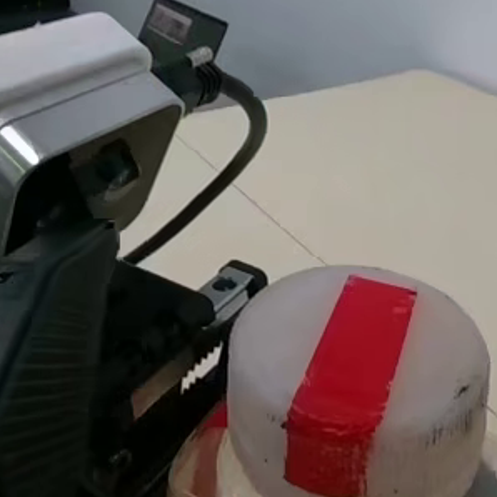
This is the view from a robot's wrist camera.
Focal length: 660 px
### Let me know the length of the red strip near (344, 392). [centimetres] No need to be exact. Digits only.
3

